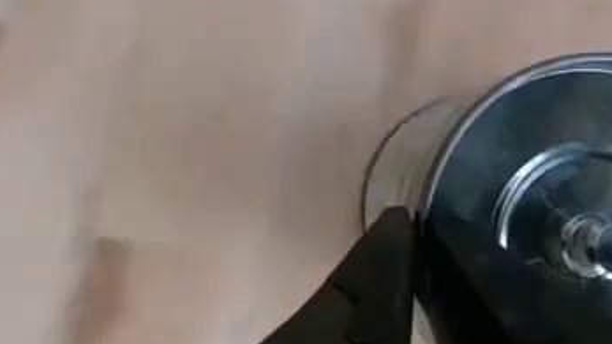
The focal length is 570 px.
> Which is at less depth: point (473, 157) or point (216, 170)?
The nearer to the camera, of point (473, 157) and point (216, 170), is point (473, 157).
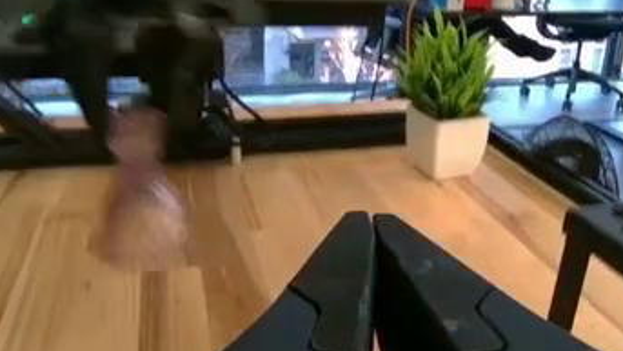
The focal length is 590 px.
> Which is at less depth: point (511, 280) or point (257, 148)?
The nearer to the camera, of point (511, 280) and point (257, 148), is point (511, 280).
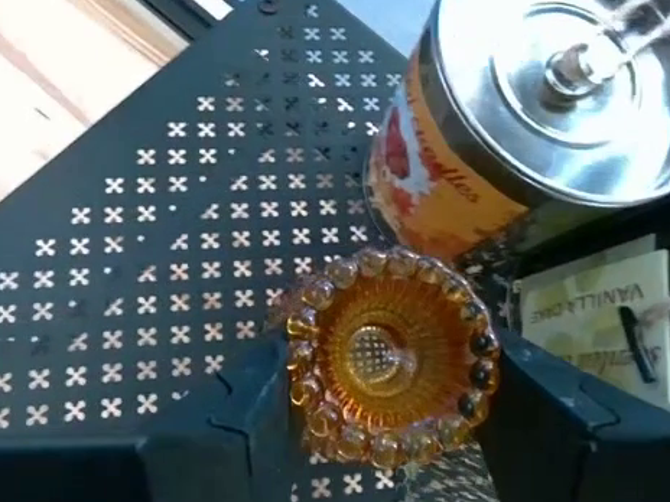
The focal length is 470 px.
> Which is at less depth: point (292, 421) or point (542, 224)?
The nearer to the camera, of point (292, 421) and point (542, 224), is point (292, 421).
